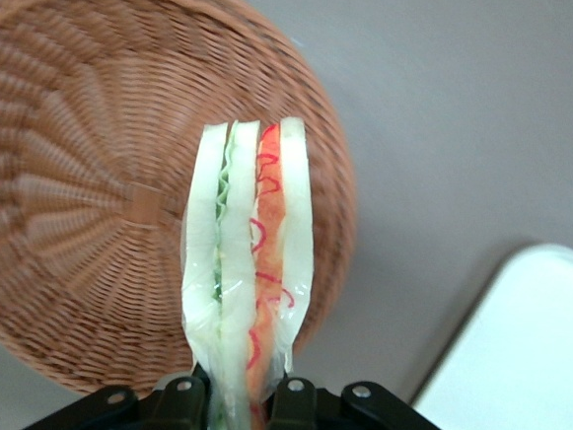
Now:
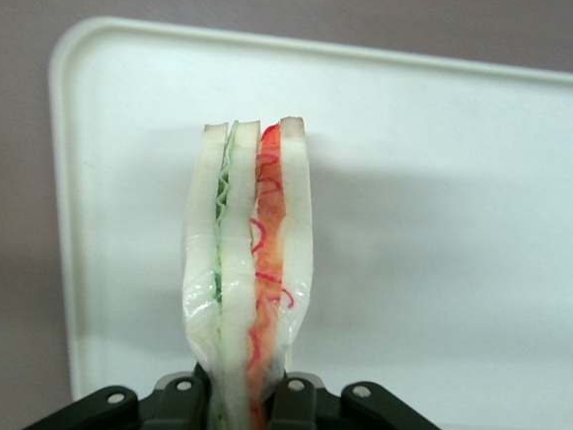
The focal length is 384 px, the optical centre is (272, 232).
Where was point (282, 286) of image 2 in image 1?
moved
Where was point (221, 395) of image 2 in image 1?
moved
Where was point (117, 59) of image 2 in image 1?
[543, 261]
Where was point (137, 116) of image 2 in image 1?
[533, 299]
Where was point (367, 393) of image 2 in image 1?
on the gripper
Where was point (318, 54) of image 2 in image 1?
out of view
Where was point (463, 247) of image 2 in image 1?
out of view
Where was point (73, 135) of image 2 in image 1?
[481, 294]
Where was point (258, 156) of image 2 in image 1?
moved
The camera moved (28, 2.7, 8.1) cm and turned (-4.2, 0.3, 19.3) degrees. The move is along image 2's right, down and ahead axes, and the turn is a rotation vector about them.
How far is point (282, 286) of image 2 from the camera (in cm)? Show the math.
Same point in image 1: it moved, so can't triangulate
Estimated depth ≈ 13.7 cm
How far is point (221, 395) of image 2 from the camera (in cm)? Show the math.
Same point in image 1: it moved, so can't triangulate
Estimated depth ≈ 12.8 cm
